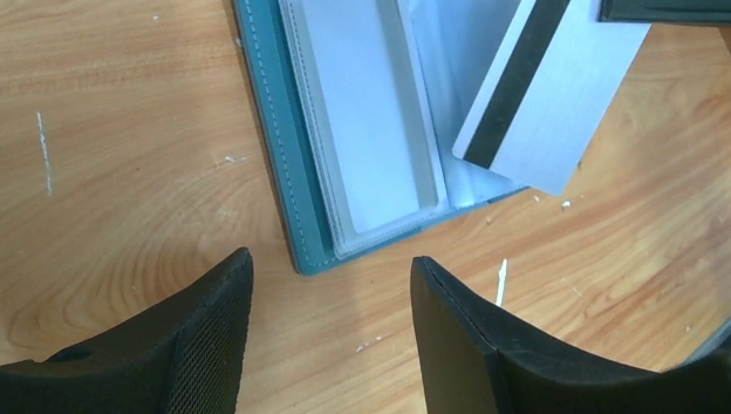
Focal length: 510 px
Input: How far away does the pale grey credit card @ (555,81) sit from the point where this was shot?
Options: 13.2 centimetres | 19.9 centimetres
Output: 19.9 centimetres
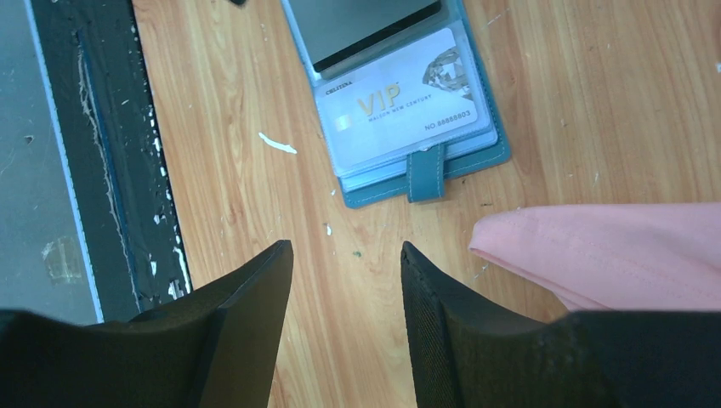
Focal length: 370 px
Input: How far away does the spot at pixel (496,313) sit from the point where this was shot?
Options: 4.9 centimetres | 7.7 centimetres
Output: 7.7 centimetres
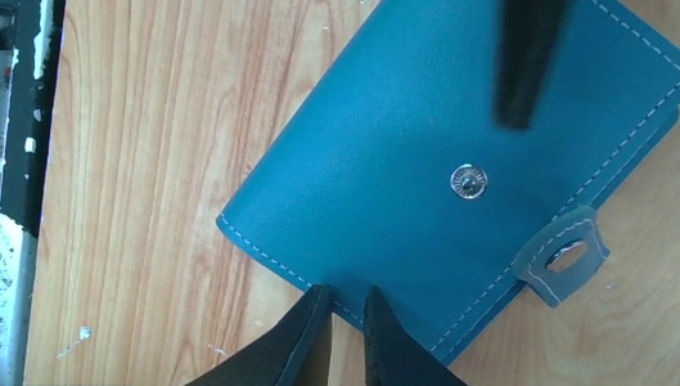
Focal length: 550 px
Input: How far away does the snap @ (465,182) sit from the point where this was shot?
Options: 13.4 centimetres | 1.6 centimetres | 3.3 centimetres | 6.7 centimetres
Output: 13.4 centimetres
